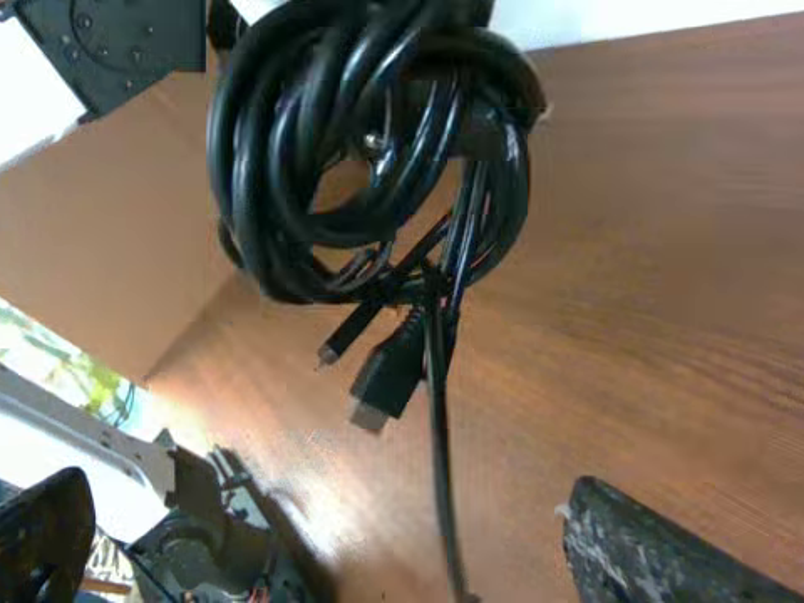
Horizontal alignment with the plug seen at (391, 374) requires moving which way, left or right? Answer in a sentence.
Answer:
Measured against the claw, the plug seen at (391, 374) lies right.
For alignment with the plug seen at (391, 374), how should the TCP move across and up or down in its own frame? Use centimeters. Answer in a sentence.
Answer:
To center the plug seen at (391, 374) on the tool axis, the gripper moves 2.0 cm to the right and 3.8 cm down.
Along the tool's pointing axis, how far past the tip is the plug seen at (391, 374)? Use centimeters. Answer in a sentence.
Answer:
The axial distance from the jaws to the plug seen at (391, 374) is 10.0 cm.
